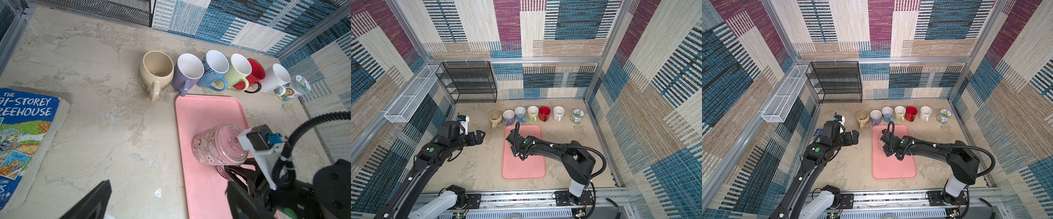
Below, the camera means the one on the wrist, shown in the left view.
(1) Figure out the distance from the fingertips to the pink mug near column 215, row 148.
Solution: Distance is 20.0 cm.
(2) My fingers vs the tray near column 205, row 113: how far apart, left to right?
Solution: 12.9 cm right to line up with the tray near column 205, row 113.
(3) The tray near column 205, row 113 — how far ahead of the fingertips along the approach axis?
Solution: About 29.7 cm.
